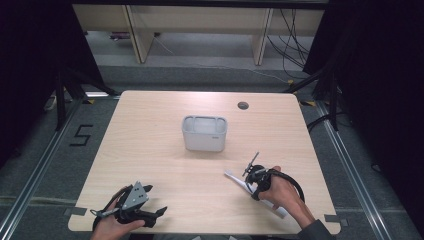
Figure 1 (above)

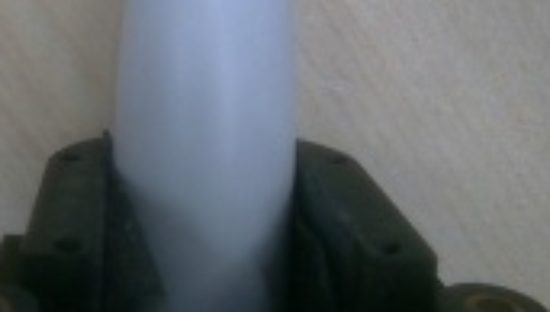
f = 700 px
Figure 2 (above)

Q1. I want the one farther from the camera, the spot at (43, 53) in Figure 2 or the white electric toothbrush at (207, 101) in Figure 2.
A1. The spot at (43, 53) in Figure 2.

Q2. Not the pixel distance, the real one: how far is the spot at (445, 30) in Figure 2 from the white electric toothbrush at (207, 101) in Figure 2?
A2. 5.2 centimetres.

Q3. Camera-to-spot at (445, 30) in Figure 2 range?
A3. 11.8 centimetres.

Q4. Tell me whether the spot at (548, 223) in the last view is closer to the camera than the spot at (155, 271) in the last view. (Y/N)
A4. N.

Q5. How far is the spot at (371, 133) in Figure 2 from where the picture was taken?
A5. 11.9 centimetres.

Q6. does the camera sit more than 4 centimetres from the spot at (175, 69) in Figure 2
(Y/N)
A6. Y.

